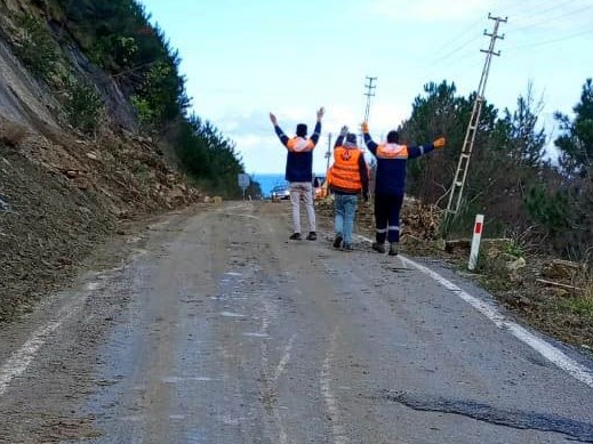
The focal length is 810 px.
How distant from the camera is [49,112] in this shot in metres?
21.0

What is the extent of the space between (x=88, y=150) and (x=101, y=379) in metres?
15.4

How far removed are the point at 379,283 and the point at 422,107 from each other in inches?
1059

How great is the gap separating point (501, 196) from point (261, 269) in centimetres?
2291

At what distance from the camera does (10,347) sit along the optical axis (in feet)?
20.4

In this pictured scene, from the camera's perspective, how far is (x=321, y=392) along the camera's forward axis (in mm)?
5447

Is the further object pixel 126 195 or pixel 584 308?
pixel 126 195

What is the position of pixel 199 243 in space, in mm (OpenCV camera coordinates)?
(-1547, 346, 12907)

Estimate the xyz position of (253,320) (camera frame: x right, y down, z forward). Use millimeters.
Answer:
(-401, 907, 7498)

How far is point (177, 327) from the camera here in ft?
23.3

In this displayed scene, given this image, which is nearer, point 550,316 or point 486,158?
point 550,316

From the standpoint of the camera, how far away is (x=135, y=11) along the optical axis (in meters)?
37.9

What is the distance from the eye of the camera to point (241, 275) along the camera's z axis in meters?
9.94

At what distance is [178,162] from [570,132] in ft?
66.2

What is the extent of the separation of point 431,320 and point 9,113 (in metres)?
12.3

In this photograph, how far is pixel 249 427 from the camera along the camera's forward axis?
4.72 m

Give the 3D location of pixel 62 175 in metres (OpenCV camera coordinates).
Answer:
(-4.56, -0.91, 15.70)

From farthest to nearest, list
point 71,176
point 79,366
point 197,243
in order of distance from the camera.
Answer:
point 71,176 → point 197,243 → point 79,366

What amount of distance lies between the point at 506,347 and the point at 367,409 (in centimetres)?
227

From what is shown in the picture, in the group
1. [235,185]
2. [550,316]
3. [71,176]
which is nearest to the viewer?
[550,316]

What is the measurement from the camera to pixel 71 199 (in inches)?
574

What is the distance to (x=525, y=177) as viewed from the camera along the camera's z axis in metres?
33.8

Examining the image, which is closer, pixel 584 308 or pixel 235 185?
pixel 584 308
